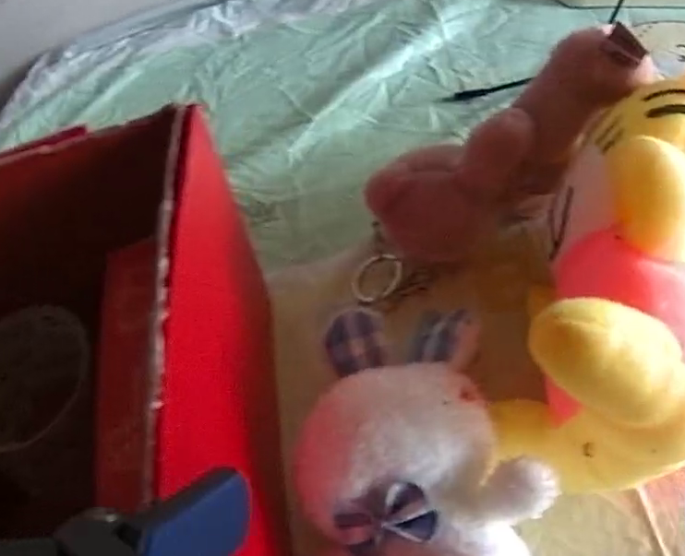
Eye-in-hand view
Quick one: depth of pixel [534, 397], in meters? 0.281m
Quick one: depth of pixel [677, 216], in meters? 0.219m
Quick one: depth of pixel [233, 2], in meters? 0.614m
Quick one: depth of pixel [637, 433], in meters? 0.210m
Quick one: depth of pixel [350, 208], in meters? 0.391m
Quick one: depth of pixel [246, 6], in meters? 0.606m
